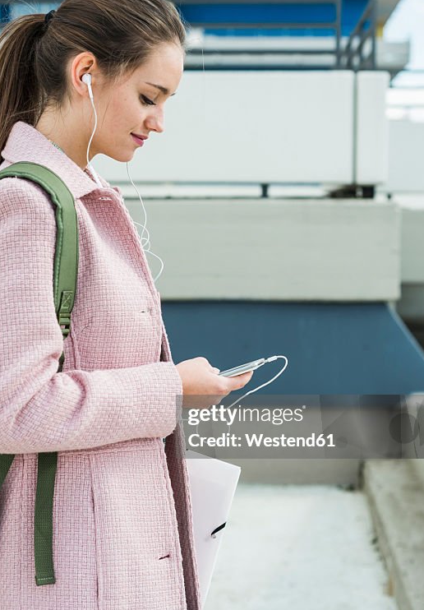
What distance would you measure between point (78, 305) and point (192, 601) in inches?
20.4

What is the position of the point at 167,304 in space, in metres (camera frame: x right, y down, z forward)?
(-0.32, 0.00, 5.59)

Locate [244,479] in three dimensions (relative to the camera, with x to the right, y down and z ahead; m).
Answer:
(0.20, 1.09, 4.90)

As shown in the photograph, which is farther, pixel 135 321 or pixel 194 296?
pixel 194 296

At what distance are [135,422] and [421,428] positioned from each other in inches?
114

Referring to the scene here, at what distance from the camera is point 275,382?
16.2 ft

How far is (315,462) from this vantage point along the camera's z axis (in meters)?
4.88

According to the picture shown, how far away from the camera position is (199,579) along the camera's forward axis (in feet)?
4.32

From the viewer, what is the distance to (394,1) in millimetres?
26954

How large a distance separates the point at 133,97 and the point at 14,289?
1.18 feet

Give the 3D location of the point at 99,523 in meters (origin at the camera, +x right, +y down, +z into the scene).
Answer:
(-0.16, 0.31, 1.11)

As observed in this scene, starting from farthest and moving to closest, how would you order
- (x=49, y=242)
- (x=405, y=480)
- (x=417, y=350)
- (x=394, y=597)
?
(x=417, y=350)
(x=405, y=480)
(x=394, y=597)
(x=49, y=242)

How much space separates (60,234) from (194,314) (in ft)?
14.7

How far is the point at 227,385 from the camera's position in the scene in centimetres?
119

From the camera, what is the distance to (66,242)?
104 centimetres

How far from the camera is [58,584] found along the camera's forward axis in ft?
3.64

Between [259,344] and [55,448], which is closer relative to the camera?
[55,448]

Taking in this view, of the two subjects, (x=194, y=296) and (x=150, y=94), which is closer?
(x=150, y=94)

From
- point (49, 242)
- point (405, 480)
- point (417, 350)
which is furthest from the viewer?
point (417, 350)

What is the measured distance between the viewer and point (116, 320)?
1.12 m

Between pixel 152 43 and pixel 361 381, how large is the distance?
3.98m

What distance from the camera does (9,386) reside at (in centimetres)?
99

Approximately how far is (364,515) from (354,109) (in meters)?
2.78
